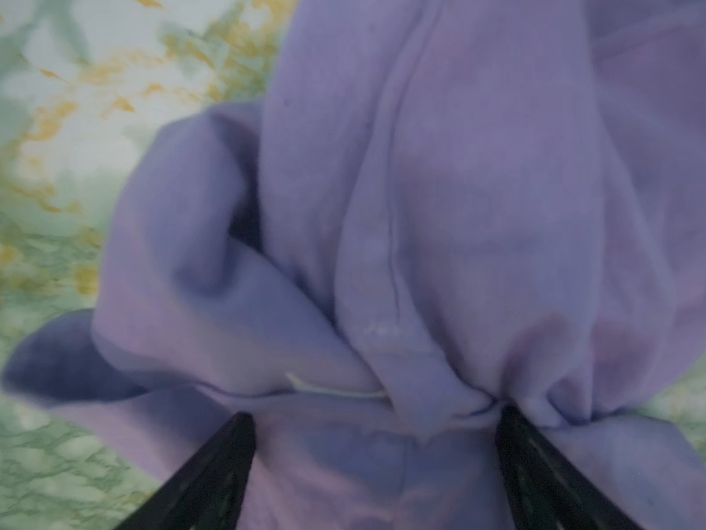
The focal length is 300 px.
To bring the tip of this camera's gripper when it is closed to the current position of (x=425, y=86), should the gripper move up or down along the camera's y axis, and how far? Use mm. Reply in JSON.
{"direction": "up", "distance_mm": 88}

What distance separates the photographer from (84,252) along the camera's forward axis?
0.141 metres

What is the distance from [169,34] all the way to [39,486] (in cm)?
20.7

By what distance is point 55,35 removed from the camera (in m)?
0.130

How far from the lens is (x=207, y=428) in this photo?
97 millimetres

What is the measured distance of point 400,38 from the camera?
7.0 centimetres

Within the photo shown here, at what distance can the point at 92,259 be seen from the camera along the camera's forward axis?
141 mm

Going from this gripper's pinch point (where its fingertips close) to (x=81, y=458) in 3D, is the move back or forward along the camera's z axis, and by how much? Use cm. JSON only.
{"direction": "forward", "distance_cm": 5.8}

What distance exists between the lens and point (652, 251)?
0.267 ft

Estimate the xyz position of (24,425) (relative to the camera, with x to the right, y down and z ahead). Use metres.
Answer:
(-0.155, 0.071, 0.154)

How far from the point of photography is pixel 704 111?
0.079m

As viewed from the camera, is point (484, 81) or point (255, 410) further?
point (255, 410)

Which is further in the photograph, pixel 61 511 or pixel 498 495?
pixel 61 511

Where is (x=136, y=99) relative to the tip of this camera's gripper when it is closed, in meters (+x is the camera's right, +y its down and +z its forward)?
(-0.097, -0.114, 0.035)

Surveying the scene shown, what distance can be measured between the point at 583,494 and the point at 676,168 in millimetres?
88

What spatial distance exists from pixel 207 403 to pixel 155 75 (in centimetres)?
12.6

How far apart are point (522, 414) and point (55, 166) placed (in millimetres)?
205

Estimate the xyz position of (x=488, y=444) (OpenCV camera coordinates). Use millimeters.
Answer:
(43, 53, 92)

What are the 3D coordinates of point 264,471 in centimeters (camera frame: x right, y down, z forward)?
(-2.7, 6.1, 9.6)

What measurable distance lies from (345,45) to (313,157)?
0.027 metres

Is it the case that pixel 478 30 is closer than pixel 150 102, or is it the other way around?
pixel 478 30

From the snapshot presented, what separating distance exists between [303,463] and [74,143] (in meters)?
0.155

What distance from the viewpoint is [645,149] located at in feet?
0.265

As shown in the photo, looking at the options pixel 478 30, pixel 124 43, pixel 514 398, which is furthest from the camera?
pixel 124 43

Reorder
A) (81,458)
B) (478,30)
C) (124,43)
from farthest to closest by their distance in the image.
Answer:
(81,458) > (124,43) > (478,30)

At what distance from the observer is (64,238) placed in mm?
141

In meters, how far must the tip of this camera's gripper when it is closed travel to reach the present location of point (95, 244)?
0.140
